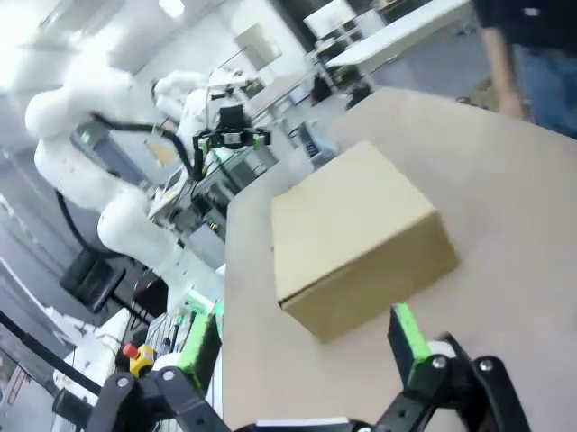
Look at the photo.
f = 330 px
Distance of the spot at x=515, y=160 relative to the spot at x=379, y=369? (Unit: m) 0.33 meters
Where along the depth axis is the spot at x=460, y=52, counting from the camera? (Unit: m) 3.11 meters
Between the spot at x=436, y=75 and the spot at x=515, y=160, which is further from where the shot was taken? The spot at x=436, y=75
